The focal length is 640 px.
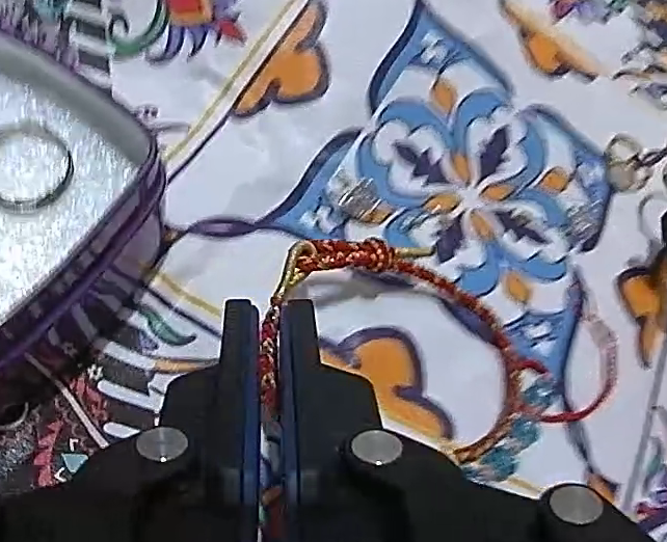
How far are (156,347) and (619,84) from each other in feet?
0.573

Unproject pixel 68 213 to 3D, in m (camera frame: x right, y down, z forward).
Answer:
(-0.053, -0.011, 0.121)

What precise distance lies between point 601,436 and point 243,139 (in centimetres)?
12.2

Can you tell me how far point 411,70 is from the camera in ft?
0.587

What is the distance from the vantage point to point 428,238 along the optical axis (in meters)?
0.168

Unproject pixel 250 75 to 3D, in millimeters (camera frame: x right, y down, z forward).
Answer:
(-23, -54, 169)

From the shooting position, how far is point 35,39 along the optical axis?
0.161m

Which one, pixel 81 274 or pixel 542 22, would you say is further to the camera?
pixel 542 22

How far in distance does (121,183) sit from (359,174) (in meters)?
0.069

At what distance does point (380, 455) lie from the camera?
0.272ft

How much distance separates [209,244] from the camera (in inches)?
5.94

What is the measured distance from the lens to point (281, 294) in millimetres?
148

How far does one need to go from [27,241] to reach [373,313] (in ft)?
0.260

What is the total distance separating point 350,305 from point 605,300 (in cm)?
7.6

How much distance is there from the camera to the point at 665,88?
206 mm

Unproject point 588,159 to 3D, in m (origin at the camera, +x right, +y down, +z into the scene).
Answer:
(0.082, -0.033, 0.191)

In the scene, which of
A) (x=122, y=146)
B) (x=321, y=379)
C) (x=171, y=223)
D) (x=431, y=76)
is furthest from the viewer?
(x=431, y=76)

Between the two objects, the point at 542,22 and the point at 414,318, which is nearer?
the point at 414,318

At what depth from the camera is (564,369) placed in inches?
6.17

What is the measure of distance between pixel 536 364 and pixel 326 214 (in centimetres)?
6.7

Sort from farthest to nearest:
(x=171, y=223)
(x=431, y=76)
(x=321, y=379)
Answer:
(x=431, y=76), (x=171, y=223), (x=321, y=379)

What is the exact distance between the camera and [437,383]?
5.79 inches

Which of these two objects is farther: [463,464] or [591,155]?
[591,155]
